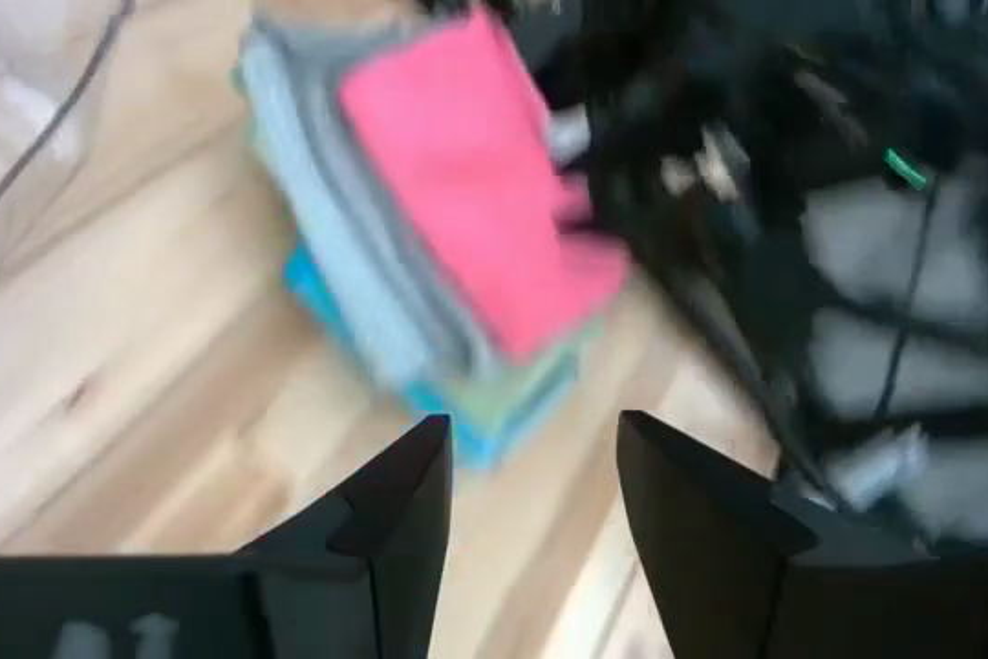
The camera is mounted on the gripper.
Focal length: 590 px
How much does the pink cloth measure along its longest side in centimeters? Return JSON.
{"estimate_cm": 15.4}

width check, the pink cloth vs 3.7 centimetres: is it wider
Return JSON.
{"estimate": true}

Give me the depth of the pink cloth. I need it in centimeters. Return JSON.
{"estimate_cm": 27.9}

